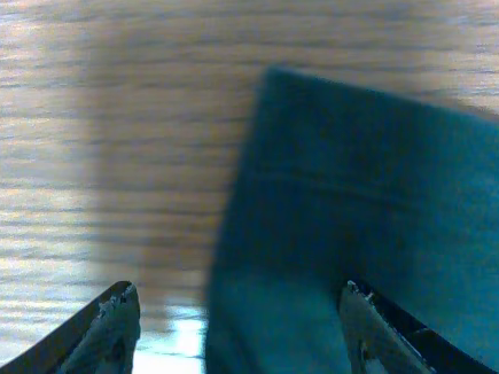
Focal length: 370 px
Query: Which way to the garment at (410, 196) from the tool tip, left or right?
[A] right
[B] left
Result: [A]
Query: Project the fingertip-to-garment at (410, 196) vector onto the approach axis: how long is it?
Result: 11 mm.
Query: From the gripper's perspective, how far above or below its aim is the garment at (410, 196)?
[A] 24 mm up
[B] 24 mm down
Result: [A]
